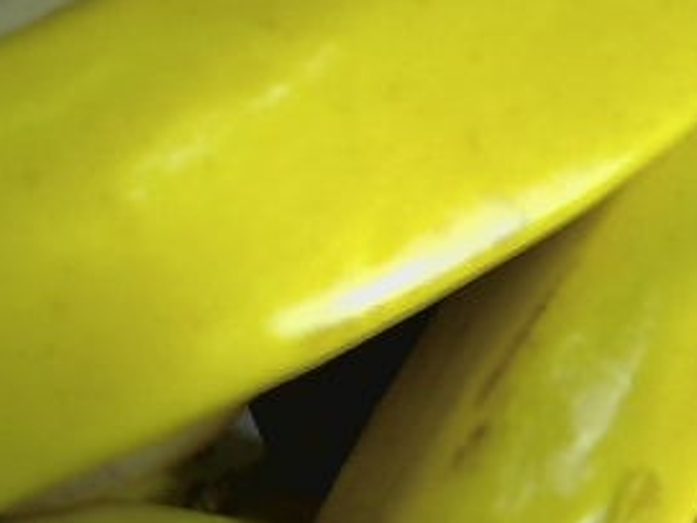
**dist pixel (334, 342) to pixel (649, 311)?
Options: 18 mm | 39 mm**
39 mm

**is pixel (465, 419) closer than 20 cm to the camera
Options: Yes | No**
Yes

